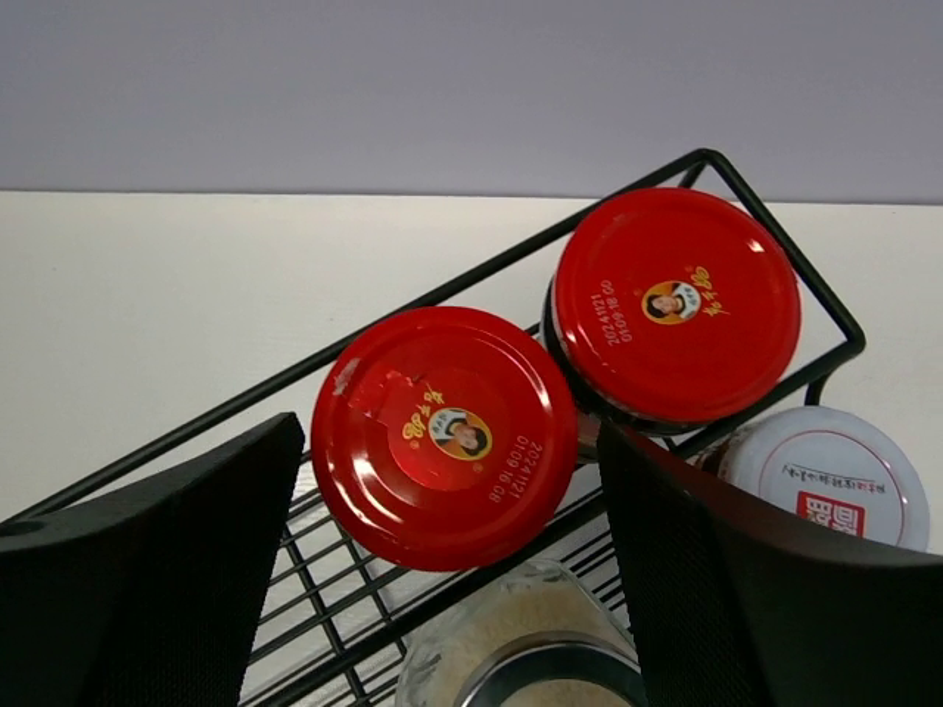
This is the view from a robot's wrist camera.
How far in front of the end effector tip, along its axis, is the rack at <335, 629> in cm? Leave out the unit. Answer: 1.8
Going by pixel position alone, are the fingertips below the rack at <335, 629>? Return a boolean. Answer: False
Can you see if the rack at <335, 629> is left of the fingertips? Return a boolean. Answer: True
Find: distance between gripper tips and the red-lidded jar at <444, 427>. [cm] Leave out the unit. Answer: 1.1
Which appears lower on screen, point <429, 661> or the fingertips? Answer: Point <429, 661>
